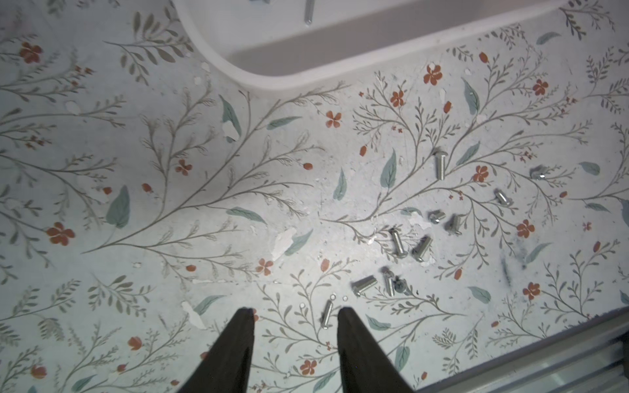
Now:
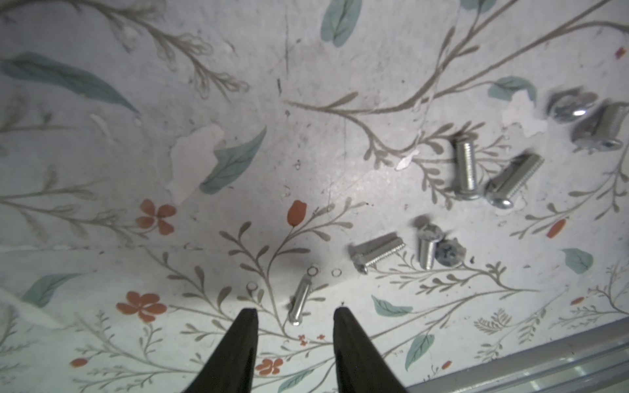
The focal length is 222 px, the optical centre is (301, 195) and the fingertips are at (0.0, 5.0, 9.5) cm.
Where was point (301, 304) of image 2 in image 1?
[327, 319]
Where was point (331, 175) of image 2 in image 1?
[339, 247]
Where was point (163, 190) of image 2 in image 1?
[269, 254]
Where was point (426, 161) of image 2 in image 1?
[380, 241]
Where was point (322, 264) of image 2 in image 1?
[338, 292]
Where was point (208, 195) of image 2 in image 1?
[287, 256]
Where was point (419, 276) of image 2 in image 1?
[390, 302]
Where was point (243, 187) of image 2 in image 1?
[302, 253]
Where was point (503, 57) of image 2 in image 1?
[402, 201]
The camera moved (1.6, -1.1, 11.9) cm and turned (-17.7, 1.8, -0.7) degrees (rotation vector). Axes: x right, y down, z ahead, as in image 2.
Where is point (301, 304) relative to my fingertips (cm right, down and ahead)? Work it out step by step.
Match in image 1: (327, 319)
Lens distortion: small, but non-square pixels can throw off triangulation
Depth by eye ≈ 10.9 cm
Right of the camera ≈ 0.0 cm
Down from the camera ≈ 5.0 cm
From the fingertips = (right, down, depth) - fingertips = (0.0, 5.0, 10.9) - (0.0, 5.0, 9.5) = (0.0, 0.0, 1.4) cm
Is that point where the fingertips would close? maybe
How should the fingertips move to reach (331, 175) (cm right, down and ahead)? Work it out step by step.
Match in image 1: (339, 247)
Lens distortion: small
Without the rotation = (339, 247) rotated by (17.7, -1.8, 0.7) degrees = (331, 178)
Shift in y = 178 - 175 = 3 px, too small to triangulate
Depth by eye ≈ 8.6 cm
Right of the camera = (x - centre x) * depth / focal length = (331 - 301) * 8.6 / 222 = 1.2 cm
Down from the camera = (y - centre y) * depth / focal length = (175 - 195) * 8.6 / 222 = -0.8 cm
From the fingertips = (right, down, depth) - fingertips = (1.2, -0.8, 8.6) - (0.0, 5.0, 9.5) = (1.2, -5.8, -0.9) cm
Is that point where the fingertips would close? no
